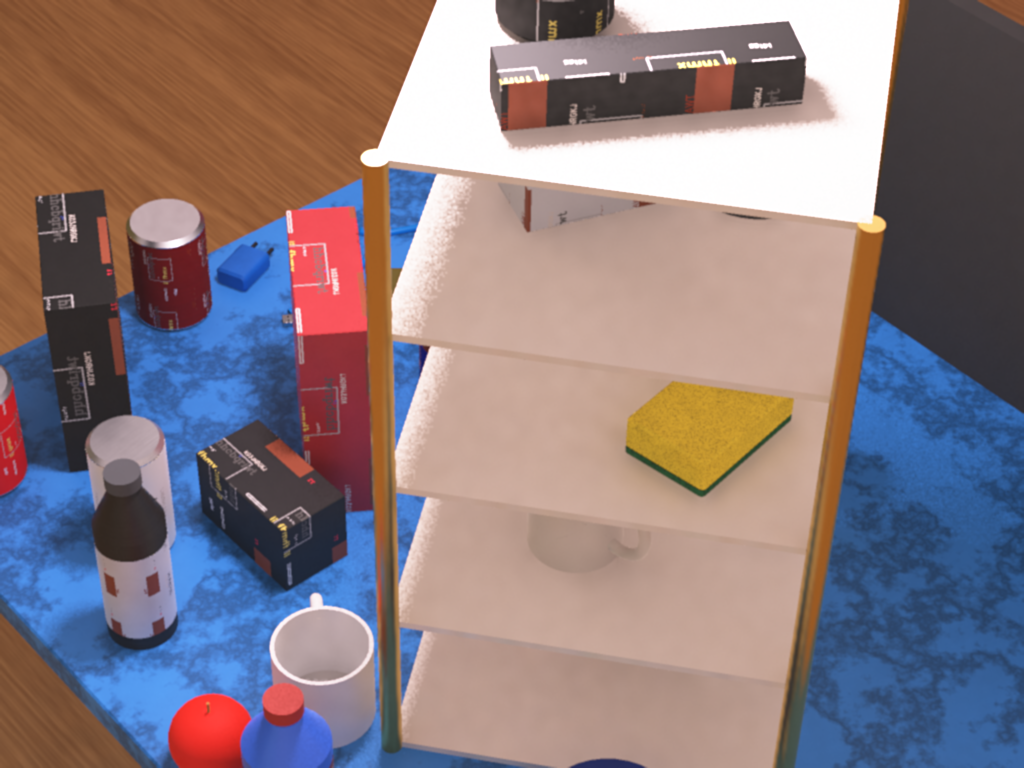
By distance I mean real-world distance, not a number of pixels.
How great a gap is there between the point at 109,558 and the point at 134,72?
7.027 ft

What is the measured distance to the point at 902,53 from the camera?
2.012 meters

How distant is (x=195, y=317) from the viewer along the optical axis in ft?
7.087

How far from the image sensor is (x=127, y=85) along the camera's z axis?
3776mm

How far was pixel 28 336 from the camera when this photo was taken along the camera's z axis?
3.302 m

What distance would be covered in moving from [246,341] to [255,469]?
0.863 ft

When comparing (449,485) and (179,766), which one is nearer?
(449,485)

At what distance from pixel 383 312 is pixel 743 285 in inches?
10.00

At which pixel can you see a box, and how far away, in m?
[272,504], 1.891 m

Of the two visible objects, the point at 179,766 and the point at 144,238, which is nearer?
the point at 179,766

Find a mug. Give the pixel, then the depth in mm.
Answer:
(328, 657), 1839 mm

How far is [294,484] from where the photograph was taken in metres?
1.909

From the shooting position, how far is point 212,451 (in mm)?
1936

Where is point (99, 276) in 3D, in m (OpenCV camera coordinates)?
(-0.355, -0.092, 1.922)

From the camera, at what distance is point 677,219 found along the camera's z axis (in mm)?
1595

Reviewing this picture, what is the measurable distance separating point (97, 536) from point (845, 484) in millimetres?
678

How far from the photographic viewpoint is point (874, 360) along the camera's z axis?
2.152 meters

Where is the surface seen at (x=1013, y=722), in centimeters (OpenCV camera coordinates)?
(41.0, 27.7, 182.7)

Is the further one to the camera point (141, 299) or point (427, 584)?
point (141, 299)
